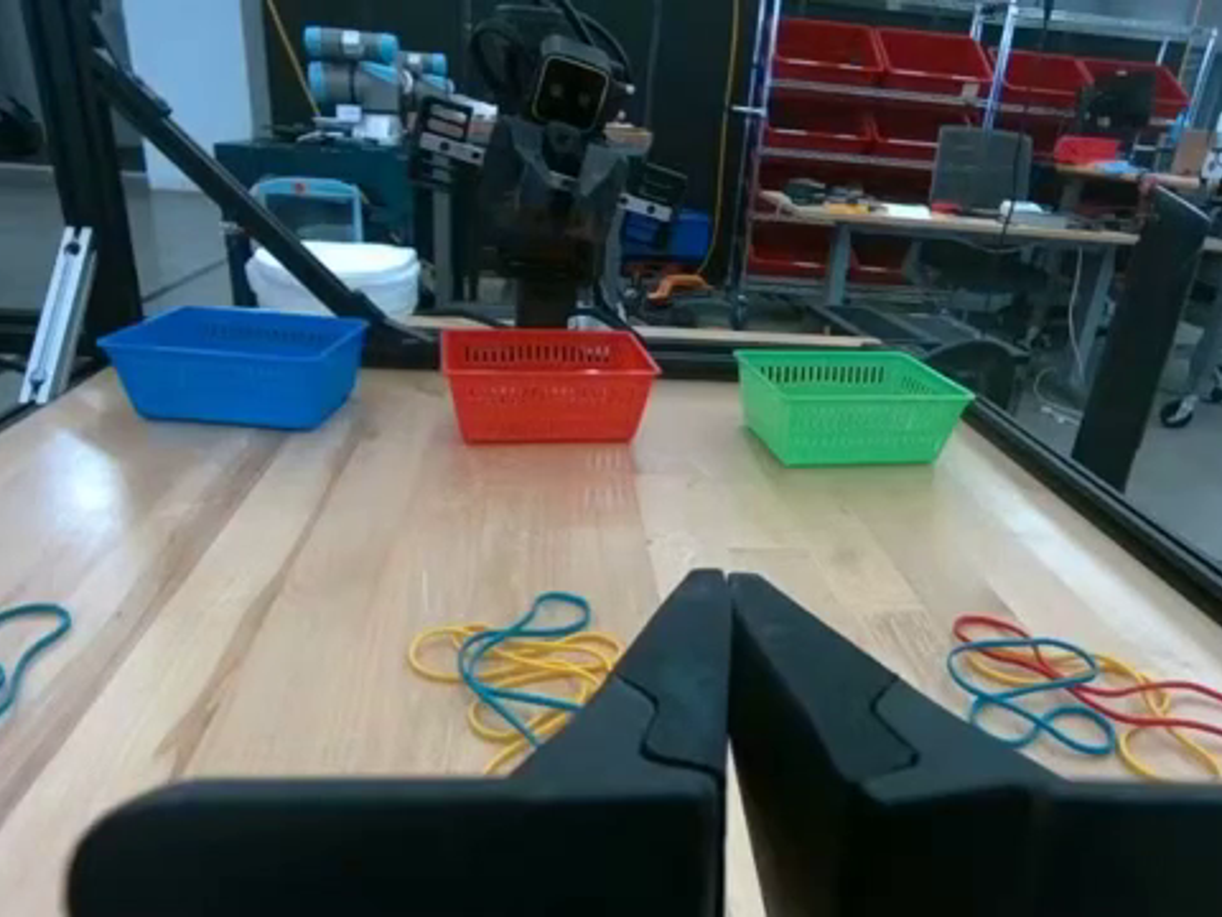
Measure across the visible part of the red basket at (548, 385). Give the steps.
Actual span ≈ 13.7 cm
Edge pixels: (451, 385), (650, 385)
Span in pixels = 650 - 451 = 199 px
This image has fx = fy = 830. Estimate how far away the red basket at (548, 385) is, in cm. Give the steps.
Distance from the camera = focal length * actual span / span in pixels = 830 * 13.7 / 199 = 57.1 cm
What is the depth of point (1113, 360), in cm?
190.0
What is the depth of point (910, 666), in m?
0.385
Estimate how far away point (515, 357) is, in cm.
65.5
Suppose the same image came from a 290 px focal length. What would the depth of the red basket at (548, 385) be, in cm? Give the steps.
Distance from the camera = focal length * actual span / span in pixels = 290 * 13.7 / 199 = 20.0 cm
